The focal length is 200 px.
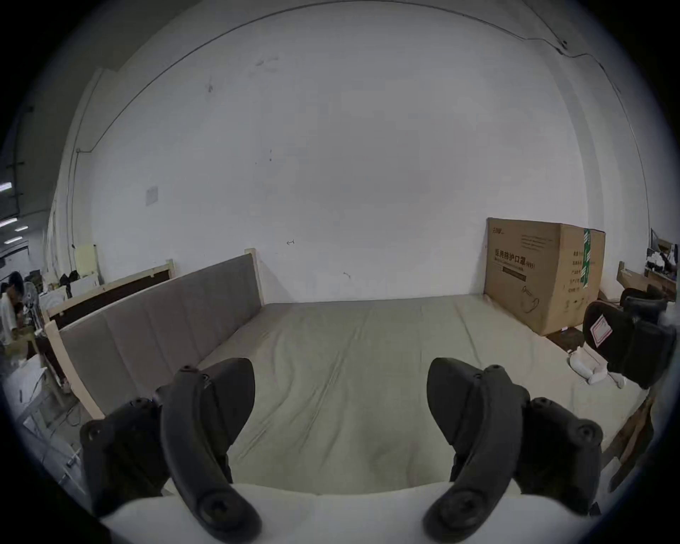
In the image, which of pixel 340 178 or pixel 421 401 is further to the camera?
pixel 340 178

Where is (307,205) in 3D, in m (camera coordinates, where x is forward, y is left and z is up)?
(1.137, 0.191, 0.397)

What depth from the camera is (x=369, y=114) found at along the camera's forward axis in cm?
96.1

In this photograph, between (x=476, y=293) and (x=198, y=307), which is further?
(x=476, y=293)

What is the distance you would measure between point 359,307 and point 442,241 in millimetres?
637

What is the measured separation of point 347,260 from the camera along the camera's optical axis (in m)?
1.193

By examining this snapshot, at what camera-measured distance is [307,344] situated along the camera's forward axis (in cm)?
78.8

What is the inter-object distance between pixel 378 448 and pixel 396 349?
0.412 meters

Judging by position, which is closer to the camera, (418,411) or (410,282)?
(418,411)

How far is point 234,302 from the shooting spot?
958 mm

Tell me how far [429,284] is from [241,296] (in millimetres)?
1114

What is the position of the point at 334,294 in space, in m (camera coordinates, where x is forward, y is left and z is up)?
(1.248, 0.036, -0.132)

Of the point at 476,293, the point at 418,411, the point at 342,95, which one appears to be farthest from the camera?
the point at 476,293

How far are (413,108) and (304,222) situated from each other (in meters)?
1.003

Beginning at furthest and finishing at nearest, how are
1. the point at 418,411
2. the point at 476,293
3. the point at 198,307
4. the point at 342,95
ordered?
the point at 476,293, the point at 342,95, the point at 198,307, the point at 418,411

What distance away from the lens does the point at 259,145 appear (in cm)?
106.1

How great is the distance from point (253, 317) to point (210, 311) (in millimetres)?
341

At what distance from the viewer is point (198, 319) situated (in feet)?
2.252

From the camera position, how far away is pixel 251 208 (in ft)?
3.838

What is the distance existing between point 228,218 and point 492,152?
182.1cm

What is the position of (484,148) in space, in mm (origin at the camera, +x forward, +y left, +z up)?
(911, -928, 803)

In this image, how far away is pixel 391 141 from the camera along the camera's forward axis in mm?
995

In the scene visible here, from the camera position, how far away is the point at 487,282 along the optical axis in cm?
108.7
